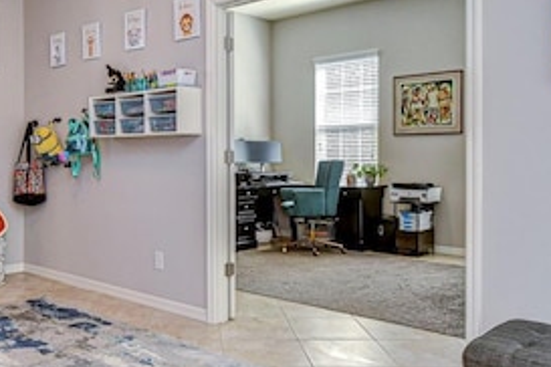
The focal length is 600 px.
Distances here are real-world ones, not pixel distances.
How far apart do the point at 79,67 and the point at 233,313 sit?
2.32 m

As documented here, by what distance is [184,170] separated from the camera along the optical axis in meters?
4.05

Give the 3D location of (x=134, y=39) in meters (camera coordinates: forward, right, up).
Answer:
(4.26, -1.05, 1.07)

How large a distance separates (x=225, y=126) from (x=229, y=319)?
1.27 metres

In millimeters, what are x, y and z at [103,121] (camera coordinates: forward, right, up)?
(4353, -1298, 464)

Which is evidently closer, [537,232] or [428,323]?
[537,232]

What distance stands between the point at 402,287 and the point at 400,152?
8.32 ft

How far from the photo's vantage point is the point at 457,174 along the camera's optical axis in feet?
22.5

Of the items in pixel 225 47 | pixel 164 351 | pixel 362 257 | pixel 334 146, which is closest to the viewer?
pixel 164 351

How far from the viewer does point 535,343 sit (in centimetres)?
232

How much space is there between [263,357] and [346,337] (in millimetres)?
631

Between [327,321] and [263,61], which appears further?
[263,61]

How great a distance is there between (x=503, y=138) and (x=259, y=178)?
4818 mm

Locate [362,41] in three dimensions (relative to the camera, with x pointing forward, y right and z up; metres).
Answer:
(7.47, 1.01, 1.75)

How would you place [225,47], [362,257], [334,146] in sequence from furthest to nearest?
[334,146], [362,257], [225,47]

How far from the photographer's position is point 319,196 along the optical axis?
6.60 metres

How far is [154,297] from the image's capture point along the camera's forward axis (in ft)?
14.0

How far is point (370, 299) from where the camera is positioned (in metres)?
4.66

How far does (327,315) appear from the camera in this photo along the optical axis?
4.20 m

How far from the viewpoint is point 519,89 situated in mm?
2693

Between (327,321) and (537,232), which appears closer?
(537,232)

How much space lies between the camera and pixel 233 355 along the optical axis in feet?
10.8

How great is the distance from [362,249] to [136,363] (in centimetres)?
427
